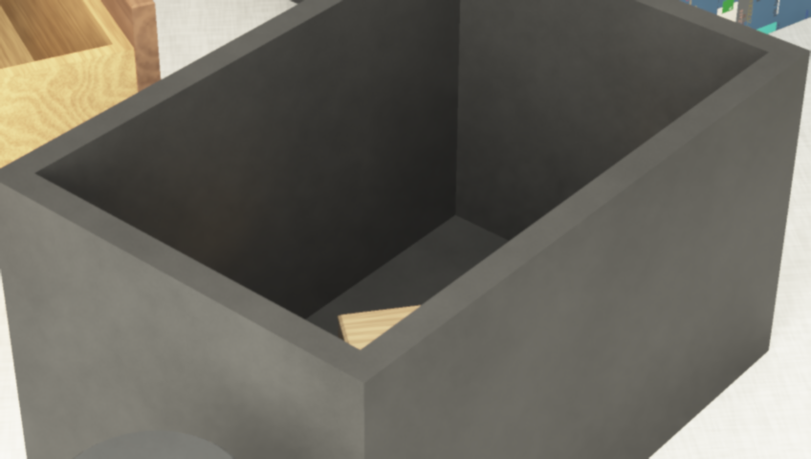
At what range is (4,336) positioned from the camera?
1005 millimetres

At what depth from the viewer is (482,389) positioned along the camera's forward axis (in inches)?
30.80

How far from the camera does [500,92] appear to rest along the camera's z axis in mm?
1021

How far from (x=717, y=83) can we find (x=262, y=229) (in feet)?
0.724

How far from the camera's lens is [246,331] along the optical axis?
74.6 cm

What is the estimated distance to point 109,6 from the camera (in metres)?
1.026

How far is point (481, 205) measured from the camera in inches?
42.06

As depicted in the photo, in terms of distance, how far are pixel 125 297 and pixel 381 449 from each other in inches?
4.87

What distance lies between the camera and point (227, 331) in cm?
75.4

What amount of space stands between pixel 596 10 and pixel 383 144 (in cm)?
12.8

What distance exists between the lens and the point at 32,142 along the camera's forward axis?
3.298 feet

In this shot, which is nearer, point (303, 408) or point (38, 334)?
point (303, 408)

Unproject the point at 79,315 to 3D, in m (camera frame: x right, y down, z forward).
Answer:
(-0.131, 0.034, 0.818)

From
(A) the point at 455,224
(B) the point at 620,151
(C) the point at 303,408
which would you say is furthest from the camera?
(A) the point at 455,224

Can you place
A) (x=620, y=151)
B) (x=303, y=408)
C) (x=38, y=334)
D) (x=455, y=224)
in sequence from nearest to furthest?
(x=303, y=408)
(x=38, y=334)
(x=620, y=151)
(x=455, y=224)

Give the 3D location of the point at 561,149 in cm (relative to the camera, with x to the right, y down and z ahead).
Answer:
(7.8, -4.0, 101.1)

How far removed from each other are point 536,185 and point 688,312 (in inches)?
6.07

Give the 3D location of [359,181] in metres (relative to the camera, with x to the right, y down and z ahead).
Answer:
(-0.023, -0.024, 1.002)

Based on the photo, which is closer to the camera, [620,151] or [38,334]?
[38,334]

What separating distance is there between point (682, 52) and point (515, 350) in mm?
207

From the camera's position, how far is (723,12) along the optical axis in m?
1.213

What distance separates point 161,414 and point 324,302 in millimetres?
219

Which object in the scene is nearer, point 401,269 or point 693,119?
point 693,119
